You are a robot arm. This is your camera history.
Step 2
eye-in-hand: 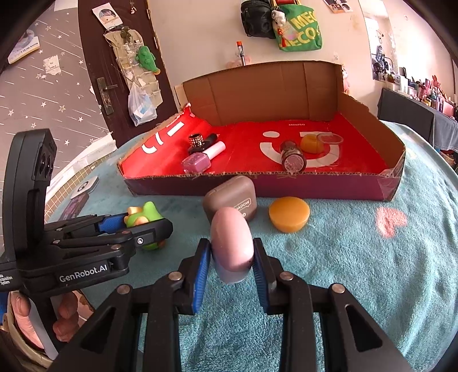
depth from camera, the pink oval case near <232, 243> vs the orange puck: closer
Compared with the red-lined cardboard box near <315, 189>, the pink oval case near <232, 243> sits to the left in the photo.
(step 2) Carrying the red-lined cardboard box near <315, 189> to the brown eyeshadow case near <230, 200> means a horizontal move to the left in the frame.
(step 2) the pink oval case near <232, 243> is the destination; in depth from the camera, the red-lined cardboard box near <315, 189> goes closer
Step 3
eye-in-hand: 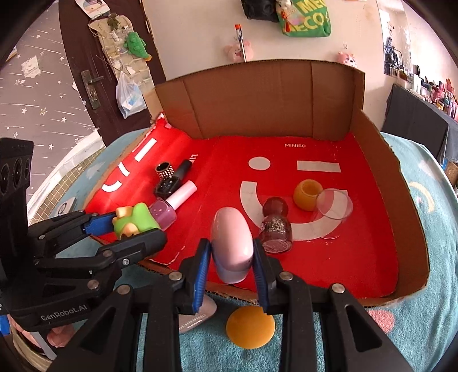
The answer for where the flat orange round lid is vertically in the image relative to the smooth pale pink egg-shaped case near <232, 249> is down.
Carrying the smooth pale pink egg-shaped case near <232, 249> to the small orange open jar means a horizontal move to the right in the frame.
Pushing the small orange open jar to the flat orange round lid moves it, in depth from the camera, closer
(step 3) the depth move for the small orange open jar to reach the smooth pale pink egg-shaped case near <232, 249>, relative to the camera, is closer
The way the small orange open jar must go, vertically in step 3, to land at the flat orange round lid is down.
